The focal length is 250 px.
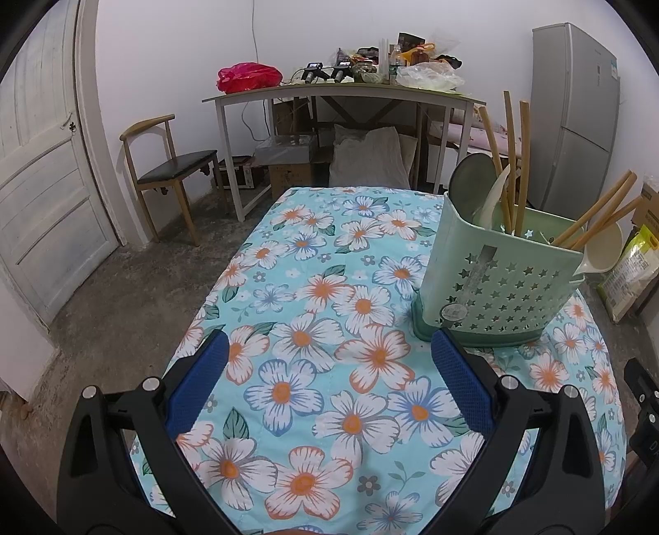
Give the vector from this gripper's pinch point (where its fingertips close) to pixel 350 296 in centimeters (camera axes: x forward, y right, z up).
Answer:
(14.6, 2.2, -0.3)

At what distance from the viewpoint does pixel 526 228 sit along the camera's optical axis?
7.83 inches

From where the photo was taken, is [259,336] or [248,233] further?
[248,233]

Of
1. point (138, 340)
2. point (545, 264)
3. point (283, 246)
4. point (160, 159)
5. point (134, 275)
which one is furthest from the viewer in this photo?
point (160, 159)

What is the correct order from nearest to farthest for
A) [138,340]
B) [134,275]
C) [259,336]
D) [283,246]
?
[259,336] → [283,246] → [138,340] → [134,275]

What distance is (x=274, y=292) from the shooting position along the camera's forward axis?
0.293 m

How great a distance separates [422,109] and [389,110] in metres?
0.244

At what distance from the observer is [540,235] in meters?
0.196

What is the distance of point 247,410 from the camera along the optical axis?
181 mm

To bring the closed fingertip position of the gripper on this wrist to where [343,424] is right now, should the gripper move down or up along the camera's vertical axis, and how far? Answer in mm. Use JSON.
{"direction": "down", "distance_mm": 98}

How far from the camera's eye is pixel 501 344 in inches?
8.69

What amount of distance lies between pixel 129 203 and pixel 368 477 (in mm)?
1563

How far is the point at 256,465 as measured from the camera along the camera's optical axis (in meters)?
0.146

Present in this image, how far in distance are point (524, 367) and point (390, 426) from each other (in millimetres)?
165

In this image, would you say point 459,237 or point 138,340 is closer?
point 459,237

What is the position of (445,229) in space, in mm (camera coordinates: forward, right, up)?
(191, 94, 26)

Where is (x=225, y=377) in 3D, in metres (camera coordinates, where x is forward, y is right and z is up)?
(0.203, -0.098, -0.107)

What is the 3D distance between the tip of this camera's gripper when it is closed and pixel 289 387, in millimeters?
108

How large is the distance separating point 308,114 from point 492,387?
2.166 meters

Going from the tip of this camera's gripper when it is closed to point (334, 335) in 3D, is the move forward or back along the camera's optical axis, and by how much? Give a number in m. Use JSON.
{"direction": "forward", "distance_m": 0.105}

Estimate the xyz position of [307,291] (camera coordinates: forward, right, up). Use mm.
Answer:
(292, -27, -34)

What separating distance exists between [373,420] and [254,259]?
25.9cm

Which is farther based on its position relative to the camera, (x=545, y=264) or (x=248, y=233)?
(x=248, y=233)

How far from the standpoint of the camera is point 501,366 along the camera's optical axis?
203 mm

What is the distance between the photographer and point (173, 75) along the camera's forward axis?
104.3cm

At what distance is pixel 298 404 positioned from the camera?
18.9cm

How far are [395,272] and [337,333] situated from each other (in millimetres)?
114
